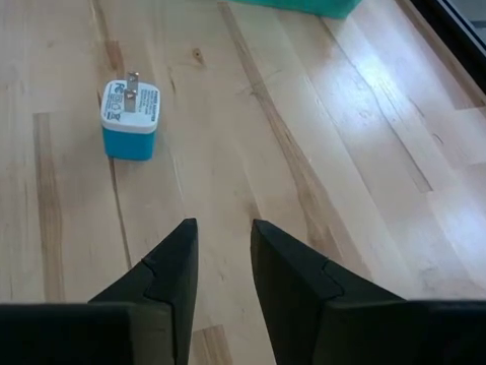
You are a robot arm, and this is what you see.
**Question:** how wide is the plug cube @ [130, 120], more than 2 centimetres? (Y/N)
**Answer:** Y

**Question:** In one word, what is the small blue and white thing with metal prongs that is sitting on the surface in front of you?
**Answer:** Charger

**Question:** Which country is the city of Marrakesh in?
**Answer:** Marrakesh is in Morocco.

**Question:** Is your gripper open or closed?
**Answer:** My gripper is open.

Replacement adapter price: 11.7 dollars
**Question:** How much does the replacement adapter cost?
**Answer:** The replacement adapter costs 11.7 dollars.

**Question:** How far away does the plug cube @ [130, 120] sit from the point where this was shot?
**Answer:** About 18.5 centimetres from the camera.

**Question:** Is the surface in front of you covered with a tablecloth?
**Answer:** No, it's bare.

